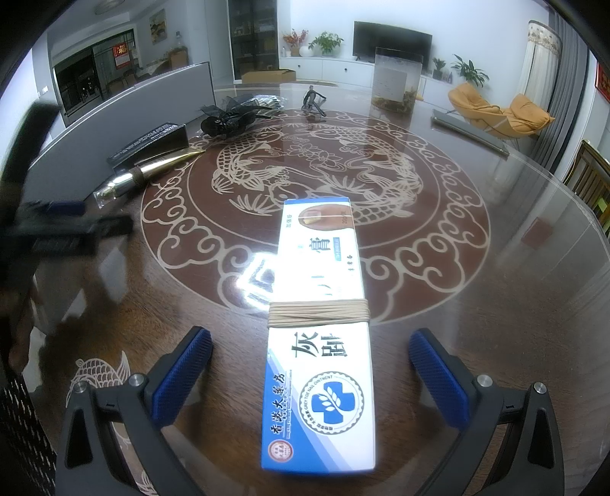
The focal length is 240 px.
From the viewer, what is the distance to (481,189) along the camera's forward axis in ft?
0.679

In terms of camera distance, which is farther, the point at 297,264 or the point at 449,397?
the point at 297,264

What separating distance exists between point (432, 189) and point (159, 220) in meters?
0.254

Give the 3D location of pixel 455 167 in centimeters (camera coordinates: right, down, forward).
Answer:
(18.2, -11.4, 23.0)

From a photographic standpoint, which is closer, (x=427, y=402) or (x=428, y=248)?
(x=427, y=402)

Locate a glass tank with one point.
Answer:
(397, 80)

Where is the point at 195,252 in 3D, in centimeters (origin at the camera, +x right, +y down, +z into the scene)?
(-7.9, -0.6, 15.3)

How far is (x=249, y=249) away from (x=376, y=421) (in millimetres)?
127

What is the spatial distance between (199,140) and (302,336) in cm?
29.8

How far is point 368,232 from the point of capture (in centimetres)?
16.2

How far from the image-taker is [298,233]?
13.0 cm

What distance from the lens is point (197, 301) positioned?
130 mm

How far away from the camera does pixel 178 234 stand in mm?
163

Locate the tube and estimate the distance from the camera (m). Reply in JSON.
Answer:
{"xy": [149, 172], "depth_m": 0.201}

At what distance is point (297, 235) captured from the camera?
5.08 inches

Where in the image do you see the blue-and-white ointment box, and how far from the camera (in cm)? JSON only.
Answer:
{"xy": [320, 336], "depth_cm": 9.4}

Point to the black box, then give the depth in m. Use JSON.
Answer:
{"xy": [149, 141], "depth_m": 0.204}

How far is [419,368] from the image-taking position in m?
0.093

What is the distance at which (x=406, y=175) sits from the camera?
0.687 feet

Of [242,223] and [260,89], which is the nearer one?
[242,223]

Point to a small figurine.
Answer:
(313, 101)

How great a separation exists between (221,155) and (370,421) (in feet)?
0.883
